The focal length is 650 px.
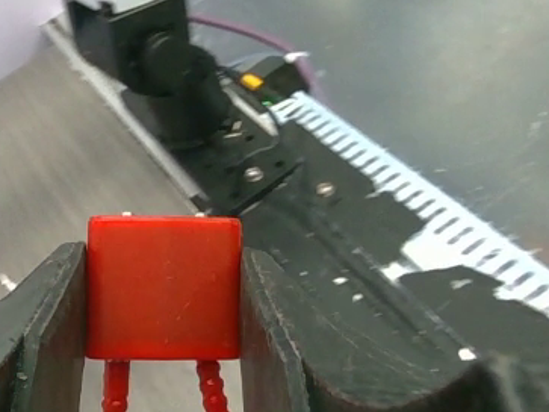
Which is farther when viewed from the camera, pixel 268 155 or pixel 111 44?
pixel 268 155

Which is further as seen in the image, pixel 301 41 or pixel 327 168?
pixel 301 41

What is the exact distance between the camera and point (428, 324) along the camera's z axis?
0.397m

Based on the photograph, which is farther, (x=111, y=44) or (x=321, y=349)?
(x=111, y=44)

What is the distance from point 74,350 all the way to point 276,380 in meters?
0.050

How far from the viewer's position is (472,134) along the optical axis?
0.474m

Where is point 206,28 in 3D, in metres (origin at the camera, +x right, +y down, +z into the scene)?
(-0.069, -0.176, 0.640)

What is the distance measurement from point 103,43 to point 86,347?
13.00 inches

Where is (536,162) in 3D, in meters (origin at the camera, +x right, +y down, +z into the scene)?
(0.164, -0.028, 0.447)

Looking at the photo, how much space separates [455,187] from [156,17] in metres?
0.226

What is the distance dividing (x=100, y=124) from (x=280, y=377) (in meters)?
0.534

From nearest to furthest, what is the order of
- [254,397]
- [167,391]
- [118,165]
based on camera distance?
[254,397]
[167,391]
[118,165]

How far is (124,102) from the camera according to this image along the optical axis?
1.926ft

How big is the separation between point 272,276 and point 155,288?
0.089 ft

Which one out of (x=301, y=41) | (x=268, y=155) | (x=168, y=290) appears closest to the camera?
(x=168, y=290)

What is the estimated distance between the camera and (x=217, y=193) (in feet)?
1.601

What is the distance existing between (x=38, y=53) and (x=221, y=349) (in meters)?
0.695

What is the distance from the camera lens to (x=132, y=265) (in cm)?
13.4

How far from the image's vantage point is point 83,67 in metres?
0.659

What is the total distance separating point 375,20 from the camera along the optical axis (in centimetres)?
58.2

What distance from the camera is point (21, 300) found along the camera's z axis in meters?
0.103

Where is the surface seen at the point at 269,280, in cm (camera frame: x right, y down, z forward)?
(-0.1, 1.3, 12.0)

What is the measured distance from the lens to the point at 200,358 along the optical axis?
136 millimetres
